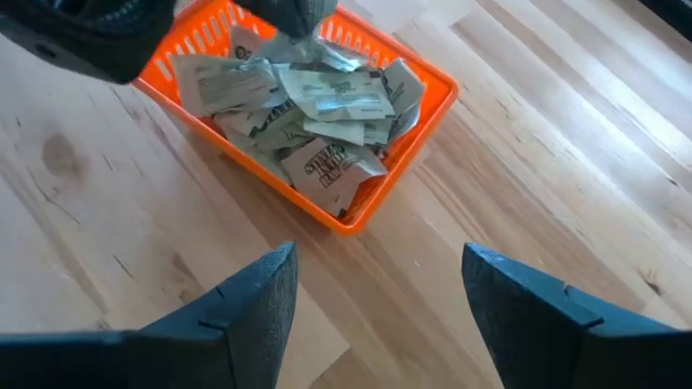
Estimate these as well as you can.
The orange bin @ (x=402, y=129) lies to the gripper's right.
Ignoring sideways offset, the orange bin @ (x=402, y=129) is ahead of the fingertips along the approach axis by 4 inches.
